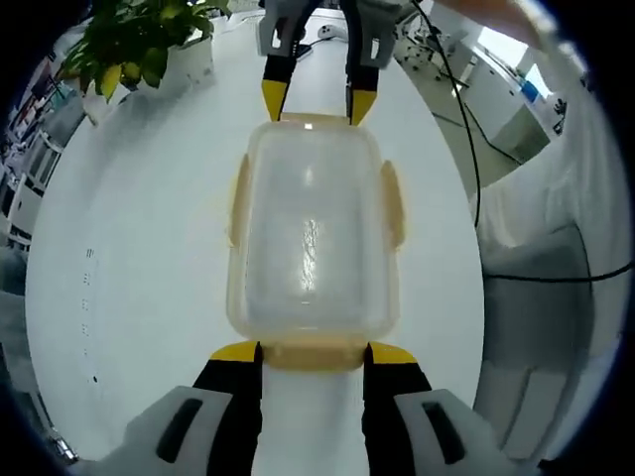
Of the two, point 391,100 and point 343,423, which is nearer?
point 343,423

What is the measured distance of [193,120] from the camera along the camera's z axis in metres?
0.266

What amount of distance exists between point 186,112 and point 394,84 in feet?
1.392

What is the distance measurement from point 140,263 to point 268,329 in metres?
0.191

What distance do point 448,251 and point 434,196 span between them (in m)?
0.077

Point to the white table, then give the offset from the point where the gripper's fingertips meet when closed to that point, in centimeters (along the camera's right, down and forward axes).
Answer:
[150, 249], offset (-20.1, -4.7, 8.0)

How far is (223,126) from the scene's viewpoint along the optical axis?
10.29 inches

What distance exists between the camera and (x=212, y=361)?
0.079 meters

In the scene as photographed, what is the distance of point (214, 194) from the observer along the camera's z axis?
22.8 centimetres

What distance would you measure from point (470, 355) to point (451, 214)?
7.72 inches

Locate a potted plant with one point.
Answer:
[139, 45]

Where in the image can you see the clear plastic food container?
(314, 238)

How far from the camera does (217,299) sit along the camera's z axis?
0.196m

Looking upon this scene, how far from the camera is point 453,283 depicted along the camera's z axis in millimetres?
217

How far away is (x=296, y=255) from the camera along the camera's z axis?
0.576ft

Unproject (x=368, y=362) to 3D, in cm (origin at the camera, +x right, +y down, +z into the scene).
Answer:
(2.6, 5.6, 8.8)

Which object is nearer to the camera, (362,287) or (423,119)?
(362,287)

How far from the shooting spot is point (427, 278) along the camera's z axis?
217 mm

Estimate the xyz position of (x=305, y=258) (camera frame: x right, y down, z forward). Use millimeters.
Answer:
(-7, 10, 176)

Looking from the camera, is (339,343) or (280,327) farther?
(280,327)
